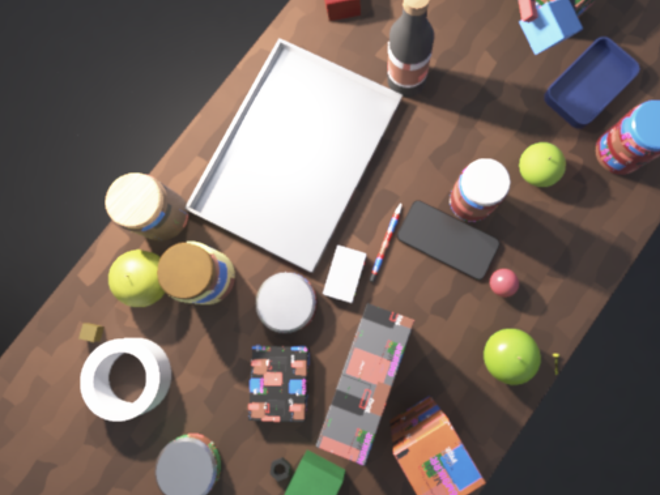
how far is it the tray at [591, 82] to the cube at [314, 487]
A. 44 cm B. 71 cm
B

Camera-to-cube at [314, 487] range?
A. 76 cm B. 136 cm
A

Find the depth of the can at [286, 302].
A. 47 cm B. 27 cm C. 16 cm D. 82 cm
D

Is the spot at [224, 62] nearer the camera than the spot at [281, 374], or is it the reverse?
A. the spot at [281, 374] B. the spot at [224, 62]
A

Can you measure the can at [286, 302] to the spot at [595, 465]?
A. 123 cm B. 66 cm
A

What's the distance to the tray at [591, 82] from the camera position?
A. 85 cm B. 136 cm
A

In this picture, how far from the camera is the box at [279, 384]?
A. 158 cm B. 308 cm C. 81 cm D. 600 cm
C

